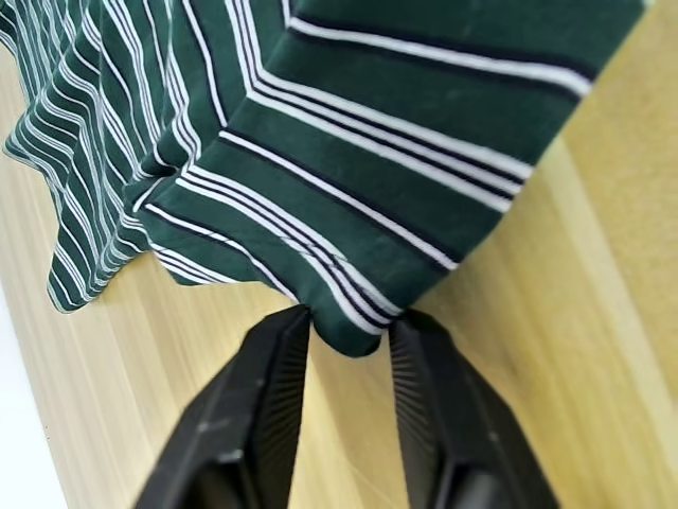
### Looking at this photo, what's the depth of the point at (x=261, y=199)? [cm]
10.1

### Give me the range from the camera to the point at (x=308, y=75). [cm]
8.4

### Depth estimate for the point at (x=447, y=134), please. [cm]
7.2

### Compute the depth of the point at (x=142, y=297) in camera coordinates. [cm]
20.4

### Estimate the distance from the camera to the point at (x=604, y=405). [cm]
6.9

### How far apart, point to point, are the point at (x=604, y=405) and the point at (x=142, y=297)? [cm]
22.8

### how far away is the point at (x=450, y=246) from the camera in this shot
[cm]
7.7

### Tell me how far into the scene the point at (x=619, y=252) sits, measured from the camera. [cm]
6.3

